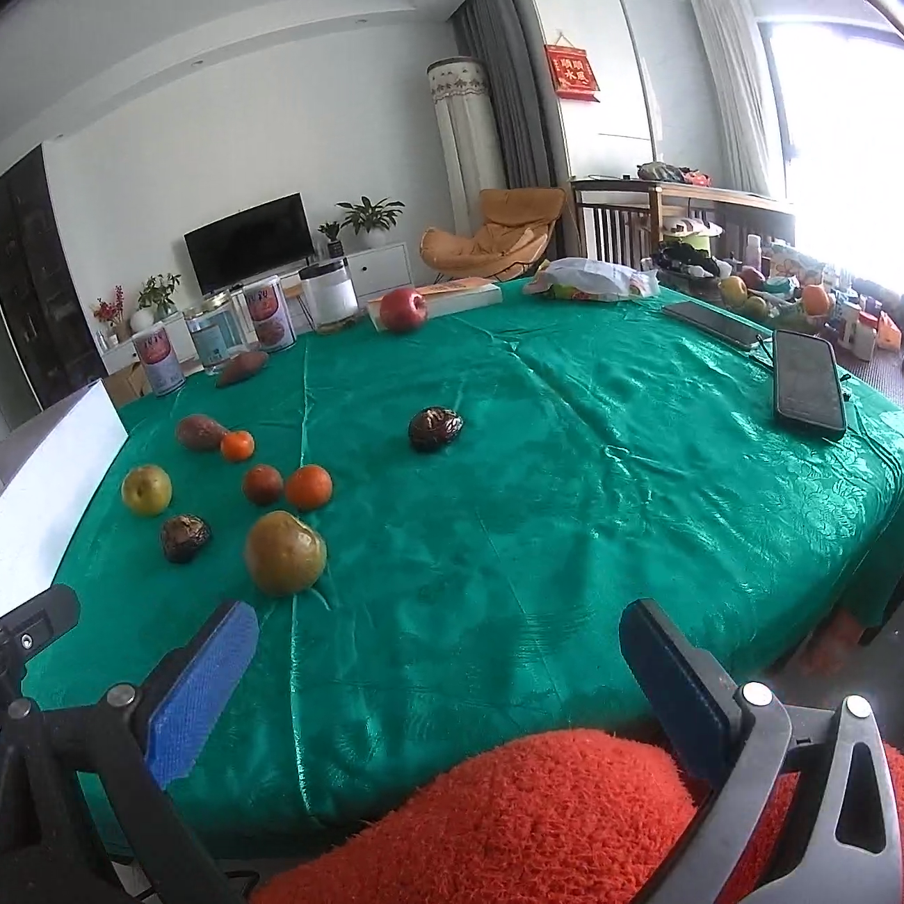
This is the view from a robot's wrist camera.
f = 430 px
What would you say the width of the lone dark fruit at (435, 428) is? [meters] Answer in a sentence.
The width of the lone dark fruit at (435, 428) is 0.045 m.
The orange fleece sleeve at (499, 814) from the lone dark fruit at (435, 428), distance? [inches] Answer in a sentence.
Going straight from the orange fleece sleeve at (499, 814) to the lone dark fruit at (435, 428) covers 10.6 in.
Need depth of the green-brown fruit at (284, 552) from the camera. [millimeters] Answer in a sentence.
The green-brown fruit at (284, 552) is at a depth of 222 mm.
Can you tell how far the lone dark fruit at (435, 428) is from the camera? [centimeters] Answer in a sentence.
The distance between the lens and the lone dark fruit at (435, 428) is 33.0 cm.
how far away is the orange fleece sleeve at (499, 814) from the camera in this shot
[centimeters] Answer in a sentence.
The orange fleece sleeve at (499, 814) is at a depth of 10.0 cm.
